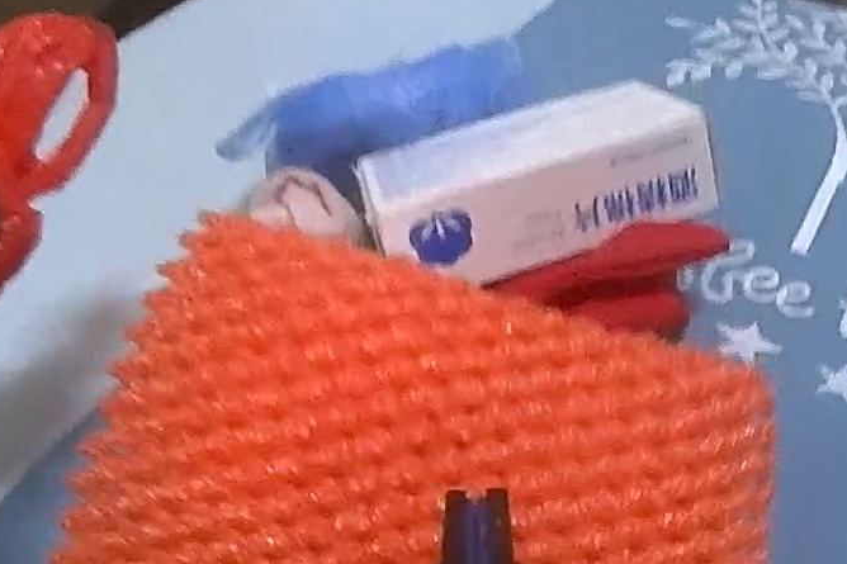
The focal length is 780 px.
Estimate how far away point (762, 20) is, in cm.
33.8
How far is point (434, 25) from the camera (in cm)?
38.7
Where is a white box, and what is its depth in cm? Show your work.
Pixel: (487, 200)
Edge pixels: (376, 235), (707, 132)
Apparent size = √((707 - 376)² + (235 - 132)²) = 347 px
Actual size ≈ 10.2 cm
Distance = focal length × actual size / apparent size = 780 × 10.2 / 347 = 22.9 cm
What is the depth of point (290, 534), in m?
0.147
